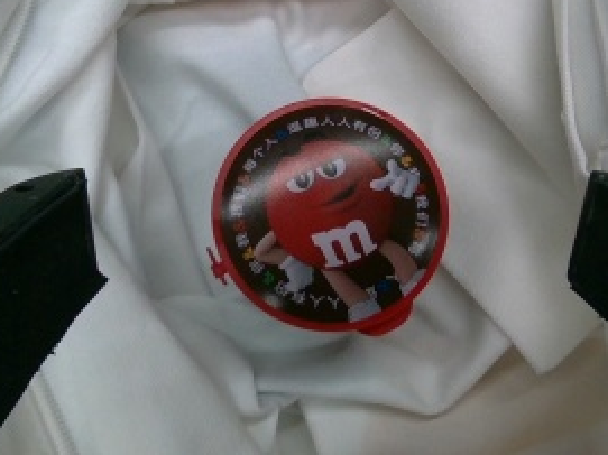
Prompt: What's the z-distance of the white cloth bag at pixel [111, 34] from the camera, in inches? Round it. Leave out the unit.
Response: 7

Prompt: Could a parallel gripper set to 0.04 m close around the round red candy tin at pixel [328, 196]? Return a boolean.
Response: False

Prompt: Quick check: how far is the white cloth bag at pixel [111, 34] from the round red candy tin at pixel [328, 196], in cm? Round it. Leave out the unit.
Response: 12

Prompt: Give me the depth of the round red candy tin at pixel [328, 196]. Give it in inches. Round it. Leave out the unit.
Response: 5

